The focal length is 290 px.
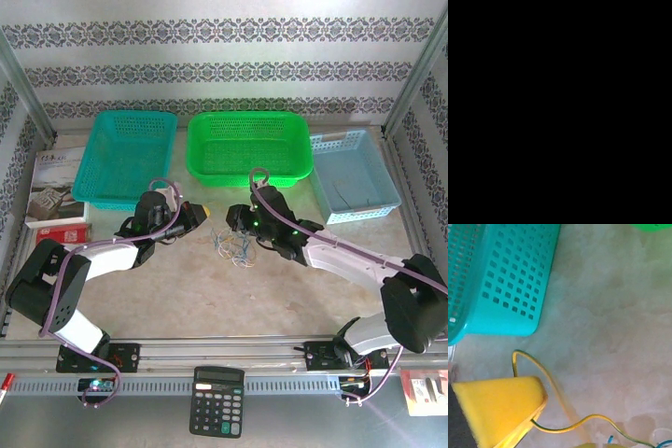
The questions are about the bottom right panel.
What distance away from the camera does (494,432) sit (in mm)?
129

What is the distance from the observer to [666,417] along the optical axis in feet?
0.716

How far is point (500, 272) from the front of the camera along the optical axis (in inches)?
11.86

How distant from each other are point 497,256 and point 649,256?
147 millimetres

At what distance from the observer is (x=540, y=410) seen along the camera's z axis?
0.148 metres

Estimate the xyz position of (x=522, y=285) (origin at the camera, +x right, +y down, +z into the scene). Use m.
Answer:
(-0.040, -0.055, 0.329)

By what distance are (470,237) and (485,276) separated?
0.903ft

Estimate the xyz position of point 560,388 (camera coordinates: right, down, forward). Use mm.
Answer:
(1, 56, 310)

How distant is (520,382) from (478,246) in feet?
1.413

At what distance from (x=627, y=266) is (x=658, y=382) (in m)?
0.123

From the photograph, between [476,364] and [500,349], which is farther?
[476,364]

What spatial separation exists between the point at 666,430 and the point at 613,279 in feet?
0.517

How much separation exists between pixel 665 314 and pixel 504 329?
6.65 inches

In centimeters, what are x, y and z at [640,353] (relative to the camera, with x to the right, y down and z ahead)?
(7.1, 1.6, 25.1)

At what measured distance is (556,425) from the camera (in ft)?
0.985

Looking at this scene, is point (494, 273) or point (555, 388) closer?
point (494, 273)

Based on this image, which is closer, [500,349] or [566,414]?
[566,414]

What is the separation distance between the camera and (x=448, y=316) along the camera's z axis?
1.613ft

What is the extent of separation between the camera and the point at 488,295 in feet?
0.950

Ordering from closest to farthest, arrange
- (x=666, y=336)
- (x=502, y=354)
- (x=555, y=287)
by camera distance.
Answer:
(x=666, y=336), (x=555, y=287), (x=502, y=354)

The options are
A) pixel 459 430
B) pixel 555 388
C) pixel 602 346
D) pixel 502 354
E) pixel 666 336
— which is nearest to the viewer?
pixel 459 430

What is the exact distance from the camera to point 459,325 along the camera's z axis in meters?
0.271

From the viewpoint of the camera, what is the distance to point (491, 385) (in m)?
0.137
